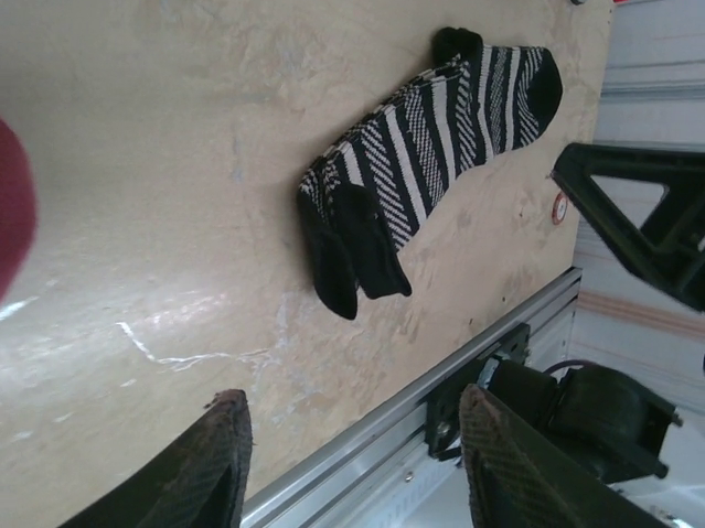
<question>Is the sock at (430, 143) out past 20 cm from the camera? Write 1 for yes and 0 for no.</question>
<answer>1</answer>
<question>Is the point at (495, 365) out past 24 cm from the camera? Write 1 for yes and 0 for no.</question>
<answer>1</answer>
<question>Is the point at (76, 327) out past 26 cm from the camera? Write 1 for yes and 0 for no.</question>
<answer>0</answer>
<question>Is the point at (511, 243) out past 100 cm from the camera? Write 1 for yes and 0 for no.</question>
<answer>0</answer>
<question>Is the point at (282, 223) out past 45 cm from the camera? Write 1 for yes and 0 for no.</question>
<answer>0</answer>
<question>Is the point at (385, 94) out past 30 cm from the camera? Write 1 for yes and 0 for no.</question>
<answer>0</answer>
